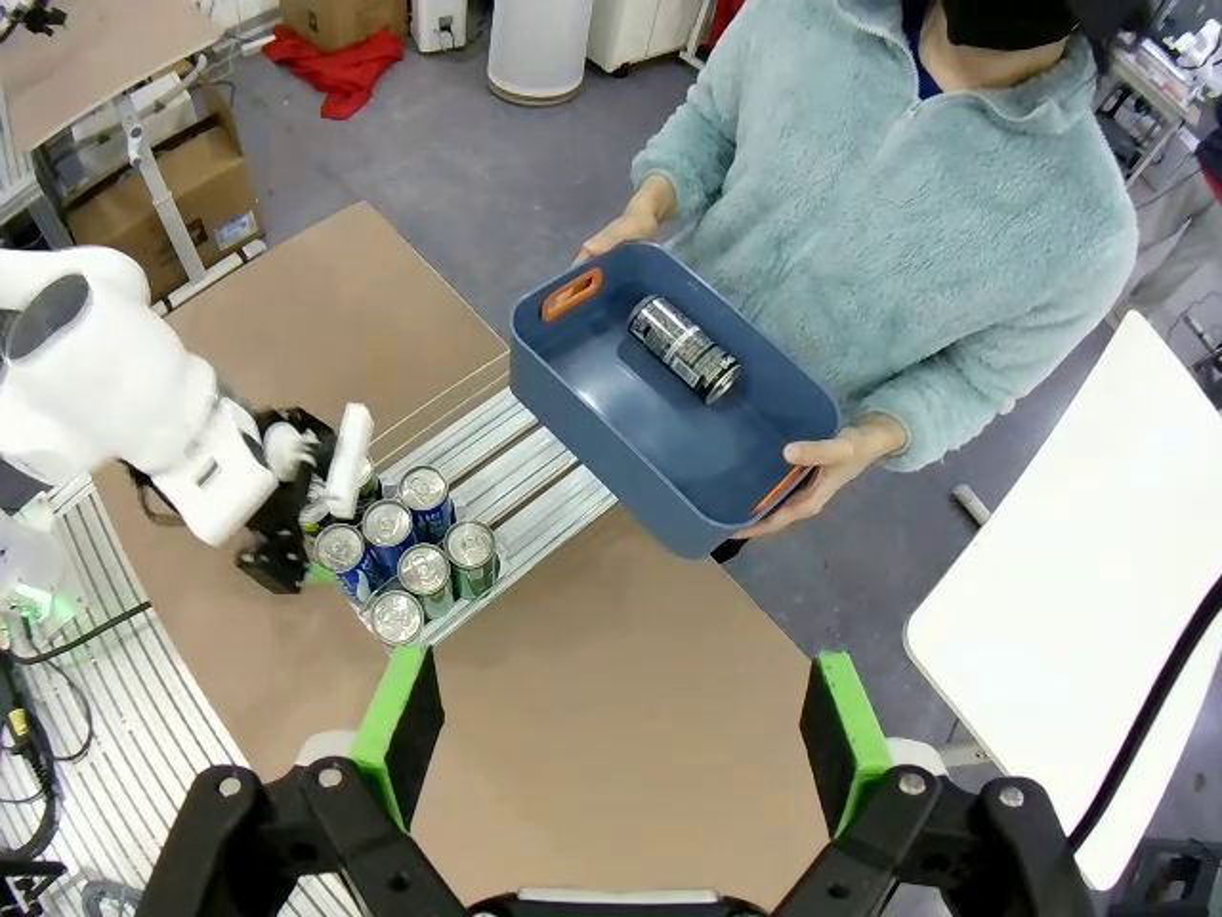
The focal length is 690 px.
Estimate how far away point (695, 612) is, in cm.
81.9
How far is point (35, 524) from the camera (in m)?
0.824
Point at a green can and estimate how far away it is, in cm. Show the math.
Position in the image: (468, 543)
Edge pixels: (451, 563), (498, 555)
Span in pixels = √((498 − 451)² + (563 − 555)²) = 48 px
True span ≈ 4.8 cm
Distance = focal length × true span / span in pixels = 690 × 4.8 / 48 = 69.0 cm
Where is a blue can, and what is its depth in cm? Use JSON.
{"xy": [422, 488], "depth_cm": 68.6}
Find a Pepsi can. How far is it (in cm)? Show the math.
Position in the image: (388, 533)
Edge pixels: (368, 547), (412, 527)
Span in pixels = √((412 − 368)² + (547 − 527)²) = 48 px
True span ≈ 4.9 cm
Distance = focal length × true span / span in pixels = 690 × 4.9 / 48 = 70.4 cm
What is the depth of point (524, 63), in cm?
228.6
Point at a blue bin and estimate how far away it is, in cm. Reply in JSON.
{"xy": [697, 469], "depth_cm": 67.6}
